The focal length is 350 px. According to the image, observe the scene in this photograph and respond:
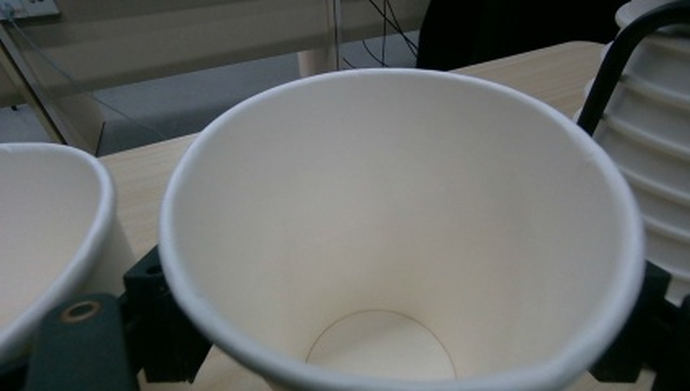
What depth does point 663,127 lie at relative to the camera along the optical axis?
0.110 m

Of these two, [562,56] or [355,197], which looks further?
[562,56]

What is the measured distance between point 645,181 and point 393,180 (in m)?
0.085

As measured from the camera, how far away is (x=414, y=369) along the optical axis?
0.139m

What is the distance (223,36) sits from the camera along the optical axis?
1410 mm

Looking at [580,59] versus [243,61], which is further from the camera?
[243,61]

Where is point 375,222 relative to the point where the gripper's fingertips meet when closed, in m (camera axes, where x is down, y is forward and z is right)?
(0.002, 0.019, 0.002)

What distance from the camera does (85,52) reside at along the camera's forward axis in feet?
4.298

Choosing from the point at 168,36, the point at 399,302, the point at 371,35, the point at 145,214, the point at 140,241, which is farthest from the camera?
the point at 371,35

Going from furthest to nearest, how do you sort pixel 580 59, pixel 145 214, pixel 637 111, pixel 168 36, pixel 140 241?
pixel 168 36 → pixel 580 59 → pixel 145 214 → pixel 140 241 → pixel 637 111

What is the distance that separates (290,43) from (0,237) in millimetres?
1572

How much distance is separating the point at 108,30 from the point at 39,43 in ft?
0.733

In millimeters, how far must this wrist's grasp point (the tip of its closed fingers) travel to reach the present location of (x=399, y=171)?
18

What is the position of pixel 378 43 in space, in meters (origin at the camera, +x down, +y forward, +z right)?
(-0.827, 1.908, 0.181)

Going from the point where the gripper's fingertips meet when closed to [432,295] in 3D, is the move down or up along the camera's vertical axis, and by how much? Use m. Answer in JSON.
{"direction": "down", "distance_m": 0.033}

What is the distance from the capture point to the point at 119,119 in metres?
1.821

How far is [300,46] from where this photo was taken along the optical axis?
1.552m

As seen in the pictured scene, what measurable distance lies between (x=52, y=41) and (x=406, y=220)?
164.9 cm

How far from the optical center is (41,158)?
0.096m

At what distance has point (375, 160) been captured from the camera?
0.115m

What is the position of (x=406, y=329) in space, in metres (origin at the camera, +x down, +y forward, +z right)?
(0.060, 0.159, 0.027)

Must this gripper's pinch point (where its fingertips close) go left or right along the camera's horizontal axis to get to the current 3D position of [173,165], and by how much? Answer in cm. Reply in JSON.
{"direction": "left", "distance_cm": 15.1}

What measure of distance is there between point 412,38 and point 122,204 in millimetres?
1721

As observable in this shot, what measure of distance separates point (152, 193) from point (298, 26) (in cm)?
142.5

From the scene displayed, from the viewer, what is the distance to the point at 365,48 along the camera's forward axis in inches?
76.89

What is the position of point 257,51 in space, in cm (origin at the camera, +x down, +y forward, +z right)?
(-61.2, 148.9, -36.8)

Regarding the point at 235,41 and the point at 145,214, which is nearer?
the point at 145,214
